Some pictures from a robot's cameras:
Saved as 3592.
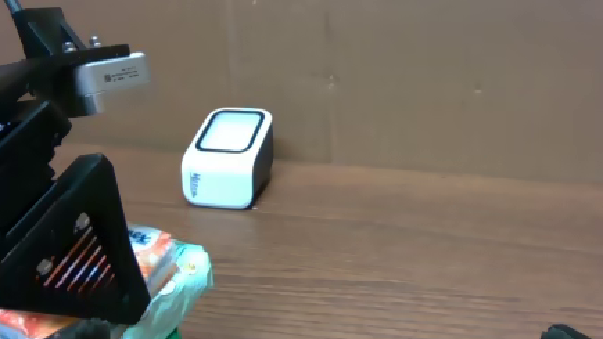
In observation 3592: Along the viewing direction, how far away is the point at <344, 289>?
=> 39.3 cm
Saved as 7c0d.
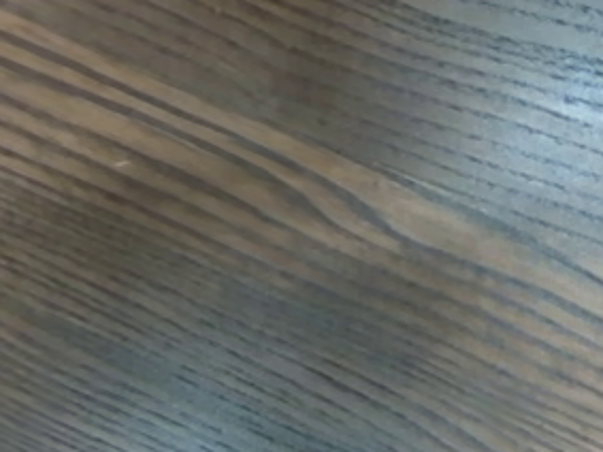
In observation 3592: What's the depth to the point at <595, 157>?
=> 53.8 cm
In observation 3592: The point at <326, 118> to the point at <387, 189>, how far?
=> 13.7 cm
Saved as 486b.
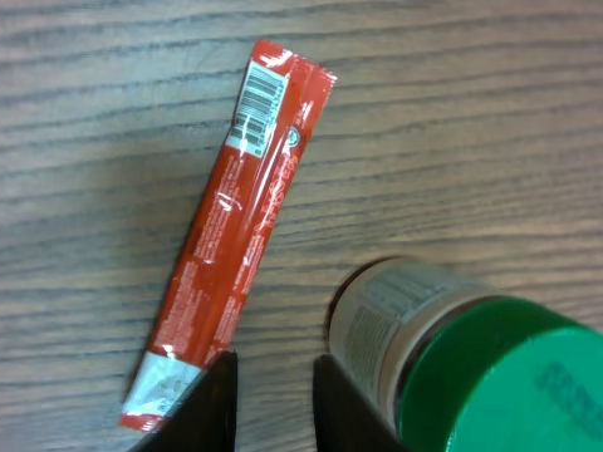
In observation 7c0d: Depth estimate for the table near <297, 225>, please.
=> 18.2 cm
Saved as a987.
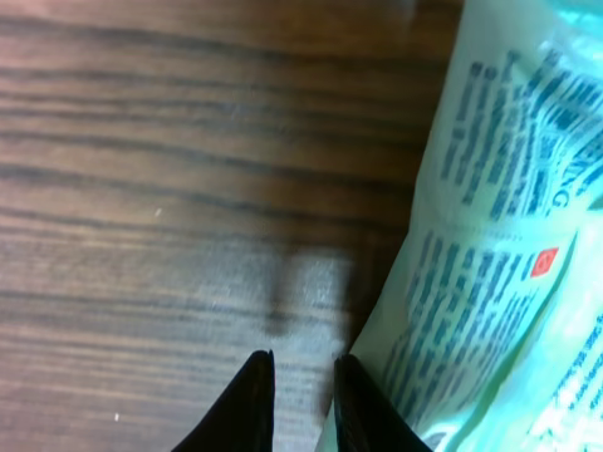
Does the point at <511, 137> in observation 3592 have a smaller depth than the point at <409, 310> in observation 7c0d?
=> No
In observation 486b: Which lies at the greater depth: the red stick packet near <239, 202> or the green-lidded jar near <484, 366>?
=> The red stick packet
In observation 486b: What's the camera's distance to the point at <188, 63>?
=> 14.7 cm
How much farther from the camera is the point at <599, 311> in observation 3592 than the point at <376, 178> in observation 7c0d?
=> 17.0 cm
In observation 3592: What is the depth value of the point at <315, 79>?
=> 61.5 cm
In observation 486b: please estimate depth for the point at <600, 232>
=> 21.7 cm
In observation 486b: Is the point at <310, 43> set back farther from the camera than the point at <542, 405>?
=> Yes
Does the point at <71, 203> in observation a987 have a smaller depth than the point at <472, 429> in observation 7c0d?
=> Yes
